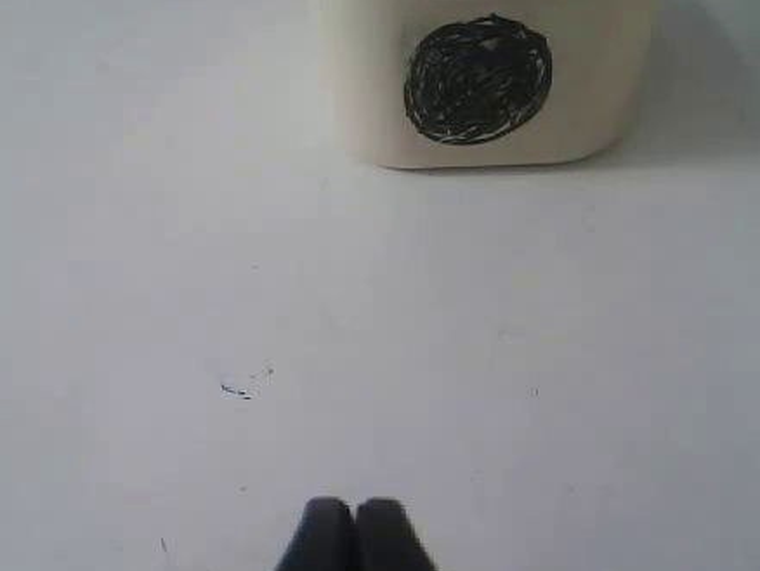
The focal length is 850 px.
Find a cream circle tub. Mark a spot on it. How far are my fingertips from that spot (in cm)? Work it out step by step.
Where the fingertips would meet: pixel (354, 560), depth ~ 12.0 cm
Cream circle tub: pixel (484, 129), depth ~ 38.1 cm
Forward = object depth - fingertip depth = 38.1 - 12.0 = 26.1 cm
Right of the fingertips ~ 6.2 cm
Down from the fingertips ~ -12.3 cm
Distance = sqrt(forward**2 + right**2 + down**2) = sqrt(26.1**2 + 6.2**2 + (-12.3)**2) = 29.5 cm
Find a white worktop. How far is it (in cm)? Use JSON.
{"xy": [52, 302], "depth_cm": 34.8}
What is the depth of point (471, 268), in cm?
35.2
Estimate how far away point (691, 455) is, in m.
0.272
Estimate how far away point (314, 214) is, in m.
0.388
